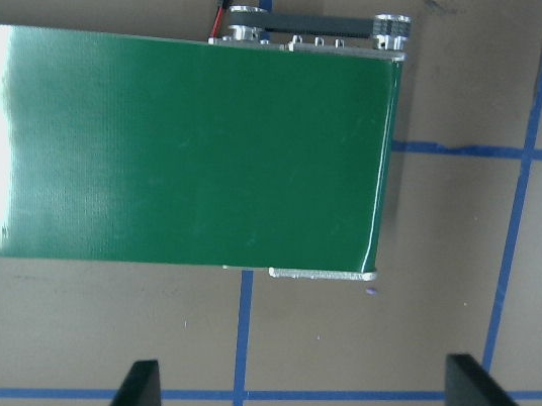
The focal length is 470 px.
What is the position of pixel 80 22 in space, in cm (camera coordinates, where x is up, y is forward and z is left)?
(13.5, 34.5, 14.2)

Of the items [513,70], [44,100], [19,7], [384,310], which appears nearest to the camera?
[44,100]

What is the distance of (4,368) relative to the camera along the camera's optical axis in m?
0.407

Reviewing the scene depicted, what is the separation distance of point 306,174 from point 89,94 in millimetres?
151

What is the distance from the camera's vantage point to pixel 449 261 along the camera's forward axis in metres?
0.424

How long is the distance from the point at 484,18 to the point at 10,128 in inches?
14.25

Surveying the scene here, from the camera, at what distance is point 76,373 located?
1.360 feet

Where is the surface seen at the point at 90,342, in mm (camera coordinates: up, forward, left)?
(-122, 409, 158)

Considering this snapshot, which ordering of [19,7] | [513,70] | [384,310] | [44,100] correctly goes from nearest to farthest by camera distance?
[44,100], [19,7], [513,70], [384,310]

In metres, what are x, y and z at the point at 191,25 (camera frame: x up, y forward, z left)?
(0.135, 0.353, 0.060)

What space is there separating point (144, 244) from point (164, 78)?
11.3cm

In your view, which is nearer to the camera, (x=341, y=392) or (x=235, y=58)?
(x=235, y=58)

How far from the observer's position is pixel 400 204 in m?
0.406

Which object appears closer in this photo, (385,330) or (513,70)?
(513,70)

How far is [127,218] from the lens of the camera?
1.034 feet

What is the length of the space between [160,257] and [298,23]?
0.602ft

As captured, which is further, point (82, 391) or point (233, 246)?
point (82, 391)

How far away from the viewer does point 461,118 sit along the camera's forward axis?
0.393 m

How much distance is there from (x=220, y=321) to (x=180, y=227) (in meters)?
0.132

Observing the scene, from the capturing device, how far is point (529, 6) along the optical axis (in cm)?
37.5

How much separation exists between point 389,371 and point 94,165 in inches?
12.80

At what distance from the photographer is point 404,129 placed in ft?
1.280

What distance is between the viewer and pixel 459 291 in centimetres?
43.3
